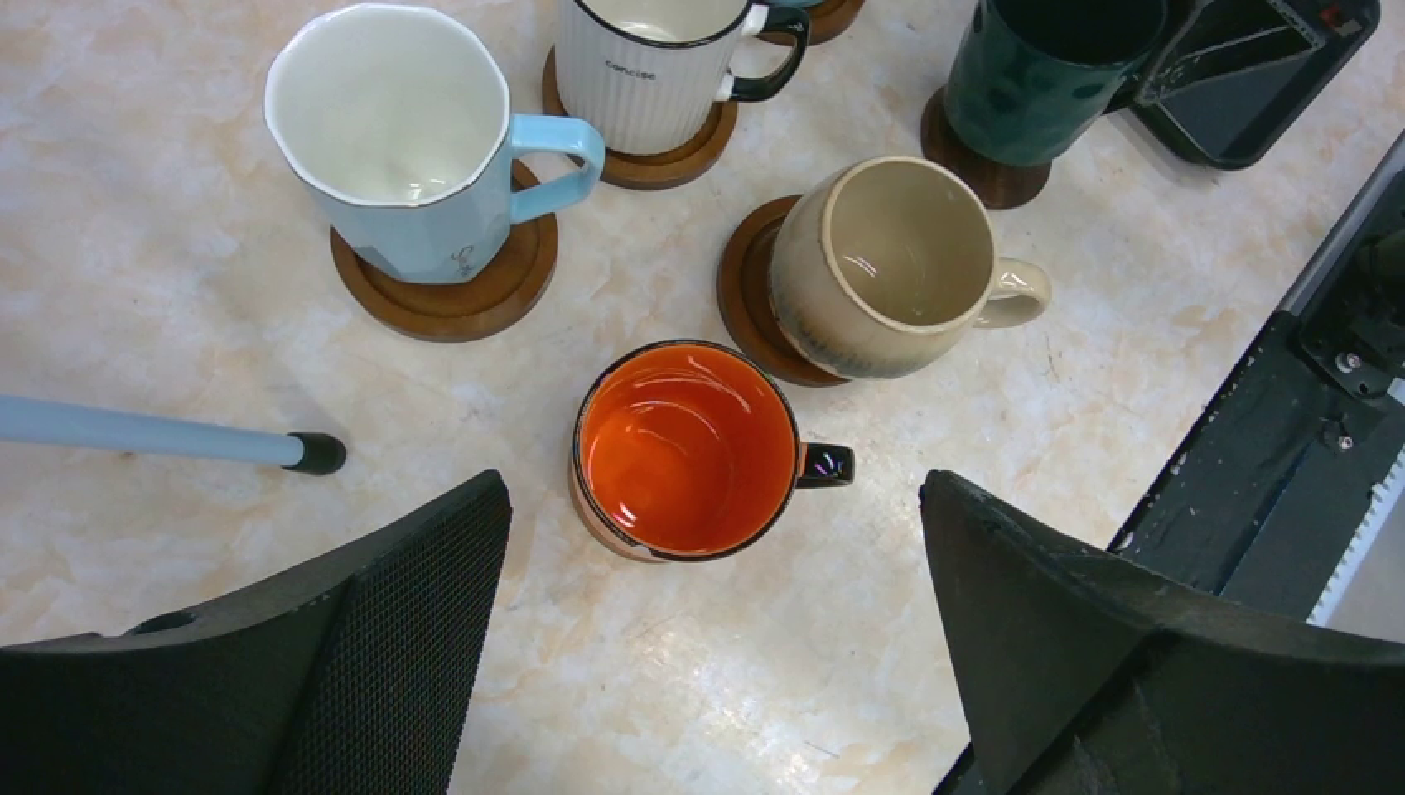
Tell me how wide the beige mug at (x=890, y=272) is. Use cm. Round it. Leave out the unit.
11
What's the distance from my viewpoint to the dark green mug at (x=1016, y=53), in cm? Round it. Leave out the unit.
34
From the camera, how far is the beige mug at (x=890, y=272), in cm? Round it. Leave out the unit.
37
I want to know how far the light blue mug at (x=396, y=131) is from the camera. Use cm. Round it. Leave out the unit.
32
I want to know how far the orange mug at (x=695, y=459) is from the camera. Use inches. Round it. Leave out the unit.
14
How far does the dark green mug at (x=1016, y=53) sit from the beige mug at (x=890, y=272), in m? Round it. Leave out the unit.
0.12
